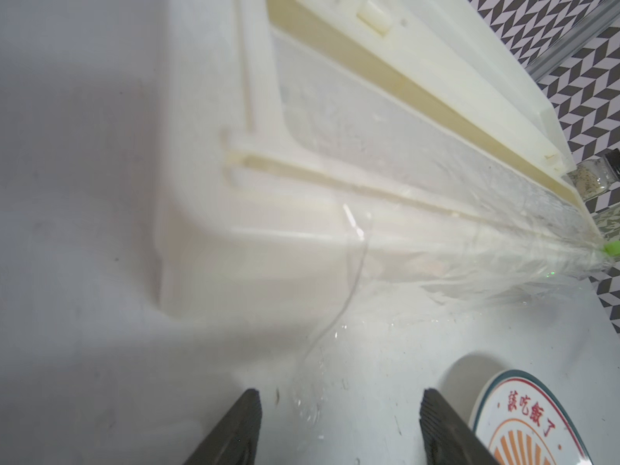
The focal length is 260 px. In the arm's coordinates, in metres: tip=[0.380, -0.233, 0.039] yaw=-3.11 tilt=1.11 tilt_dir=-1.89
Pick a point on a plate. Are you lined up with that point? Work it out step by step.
Plate: at (520, 422)
Where the gripper would land, going straight down: (284, 389)
Gap right in the picture ~ 0.194 m
Gap up in the picture ~ -0.017 m
Picture right, in the arm's axes = (cos(yaw), sin(yaw)) = (cos(-3.11), sin(-3.11)) = (-1.000, -0.032)
Picture up, in the arm's axes = (-sin(yaw), cos(yaw)) = (0.032, -1.000)
Move = gap right * picture right + gap up * picture up = 0.194 * (-1.000, -0.032) + (-0.017) * (0.032, -1.000) = (-0.195, 0.011) m
Goal = tip + move = (0.380, -0.233) + (-0.195, 0.011) = (0.185, -0.222) m
Length of the move = sqrt((-0.195)**2 + 0.011**2) = 0.195 m
Lined up (within 0.02 m)? 0.195 >= 0.02, so no
